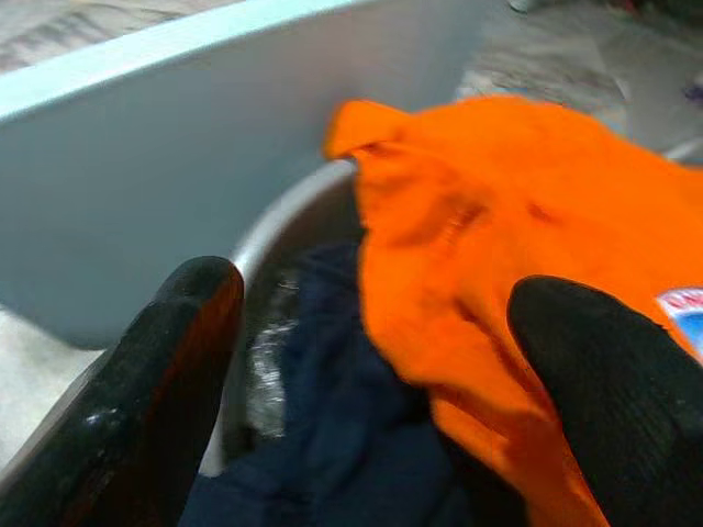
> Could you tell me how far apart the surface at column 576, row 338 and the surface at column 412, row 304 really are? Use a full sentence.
The vector from the surface at column 576, row 338 to the surface at column 412, row 304 has a length of 4.5 in.
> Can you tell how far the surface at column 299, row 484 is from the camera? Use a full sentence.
As far as I can tell, the surface at column 299, row 484 is 6.9 in from the camera.
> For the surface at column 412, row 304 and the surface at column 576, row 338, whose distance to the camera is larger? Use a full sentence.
From the camera's viewpoint, the farther of the surface at column 412, row 304 and the surface at column 576, row 338 is the surface at column 412, row 304.
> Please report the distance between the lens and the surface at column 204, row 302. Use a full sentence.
In camera coordinates, the surface at column 204, row 302 has a depth of 2.9 in.
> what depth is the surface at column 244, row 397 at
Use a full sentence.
The surface at column 244, row 397 sits 8.8 in from the camera.
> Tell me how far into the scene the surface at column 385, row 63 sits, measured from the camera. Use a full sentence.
Relative to the camera, the surface at column 385, row 63 sits at a depth of 11.2 in.
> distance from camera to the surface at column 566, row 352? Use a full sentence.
The range from the camera to the surface at column 566, row 352 is 3.1 in.
